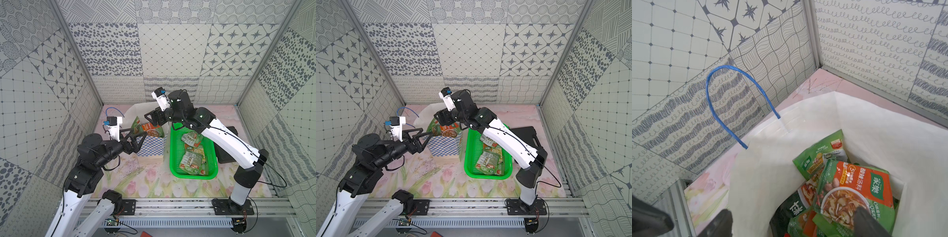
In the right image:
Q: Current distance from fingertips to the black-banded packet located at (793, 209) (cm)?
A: 32.1
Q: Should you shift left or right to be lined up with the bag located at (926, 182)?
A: right
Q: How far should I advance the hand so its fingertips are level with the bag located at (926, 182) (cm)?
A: 12.0
